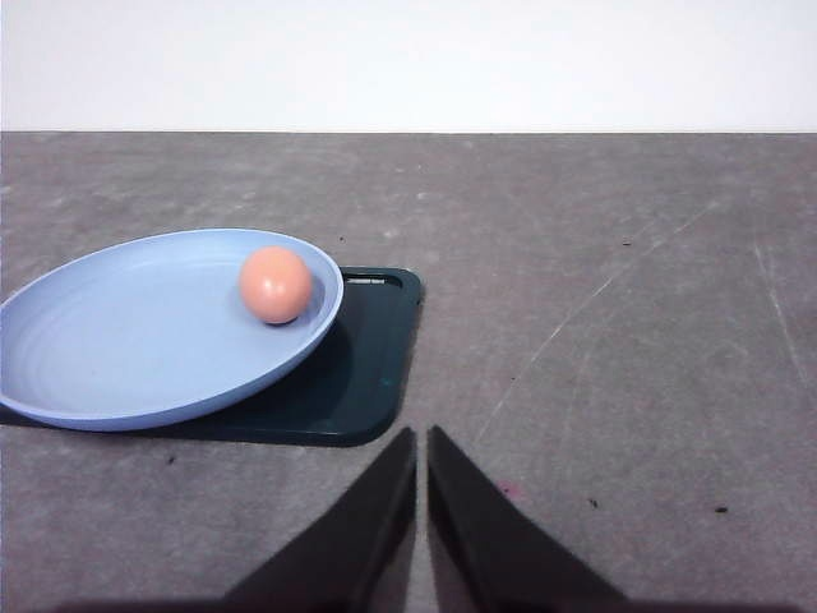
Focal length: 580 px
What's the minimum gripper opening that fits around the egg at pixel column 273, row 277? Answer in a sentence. It measures about 4.4 cm.
